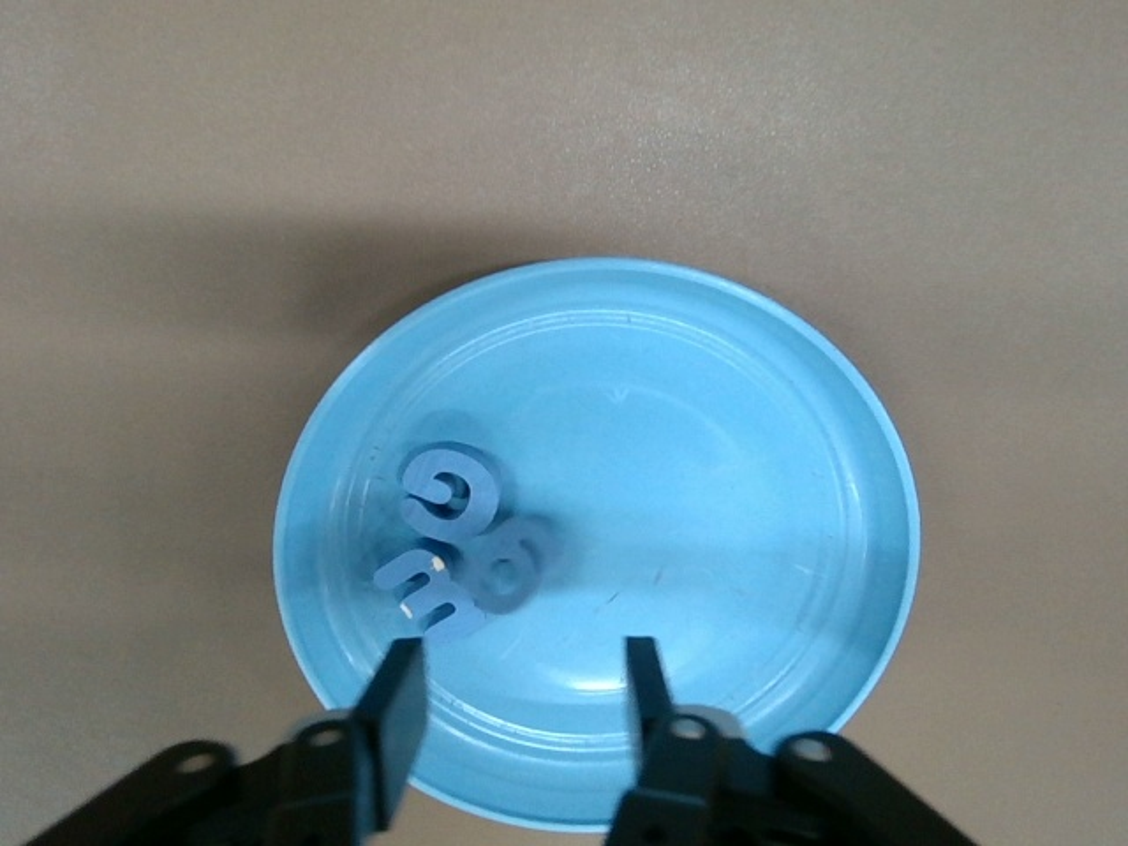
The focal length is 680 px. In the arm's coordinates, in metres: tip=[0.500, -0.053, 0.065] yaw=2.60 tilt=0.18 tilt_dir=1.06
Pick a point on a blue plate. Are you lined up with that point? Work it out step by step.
Blue plate: pixel (702, 462)
Spot straight below the gripper: (531, 556)
Offset right in the image ≈ 0.055 m
Offset up in the image ≈ 0.029 m
Image right, in the arm's axes = (cos(yaw), sin(yaw)) = (cos(2.60), sin(2.60)) = (-0.857, 0.516)
Image up, in the arm's axes = (-sin(yaw), cos(yaw)) = (-0.516, -0.857)
Move = offset right * image right + offset up * image up = 0.055 * (-0.857, 0.516) + 0.029 * (-0.516, -0.857) = (-0.062, 0.004) m
Goal = tip + move = (0.500, -0.053) + (-0.062, 0.004) = (0.438, -0.049) m
Distance to move = sqrt((-0.062)^2 + 0.004^2) = 0.062 m
Lined up (within 0.02 m)? 0.062 >= 0.02, so no
